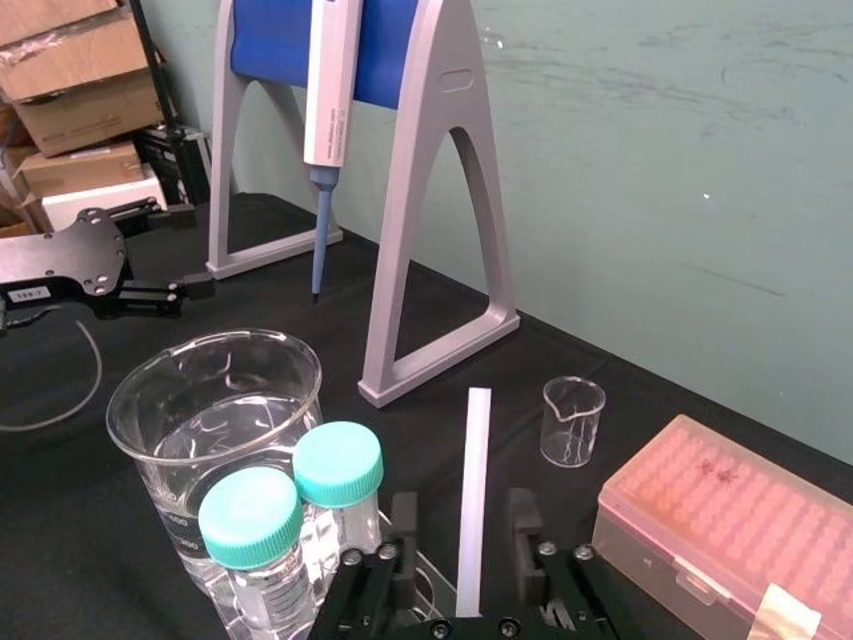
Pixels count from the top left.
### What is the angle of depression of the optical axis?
33 degrees

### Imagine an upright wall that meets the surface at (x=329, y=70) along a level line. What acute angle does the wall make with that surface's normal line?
80 degrees

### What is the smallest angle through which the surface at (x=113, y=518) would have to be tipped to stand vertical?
90 degrees

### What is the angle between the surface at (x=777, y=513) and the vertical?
87 degrees

